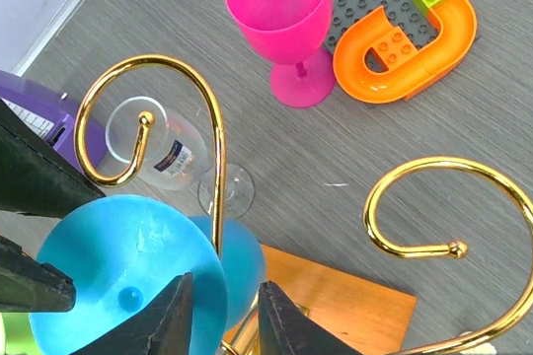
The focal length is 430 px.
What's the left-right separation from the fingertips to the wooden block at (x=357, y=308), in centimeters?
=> 12.7 centimeters to the right.
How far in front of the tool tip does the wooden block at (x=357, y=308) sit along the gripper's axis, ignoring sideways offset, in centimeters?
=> The wooden block at (x=357, y=308) is 13.6 centimeters ahead.
